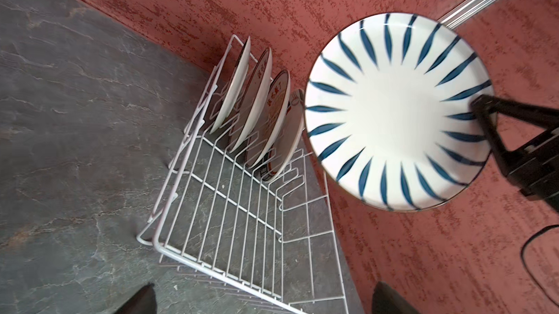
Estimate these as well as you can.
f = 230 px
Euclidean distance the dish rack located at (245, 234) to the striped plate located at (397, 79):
31.7 cm.
